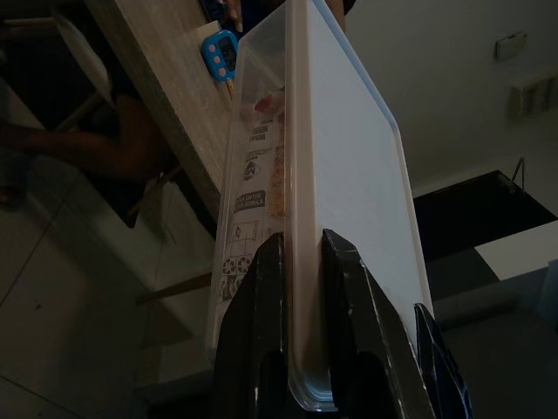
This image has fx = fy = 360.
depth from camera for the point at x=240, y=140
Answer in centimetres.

Approximately 17 centimetres

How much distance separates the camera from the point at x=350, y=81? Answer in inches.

Approximately 9 inches

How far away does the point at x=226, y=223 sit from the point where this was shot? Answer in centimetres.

Approximately 15 centimetres

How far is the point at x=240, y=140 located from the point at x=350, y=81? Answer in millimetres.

Approximately 87 millimetres

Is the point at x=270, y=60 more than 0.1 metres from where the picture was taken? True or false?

True

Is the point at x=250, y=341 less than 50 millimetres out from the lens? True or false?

False

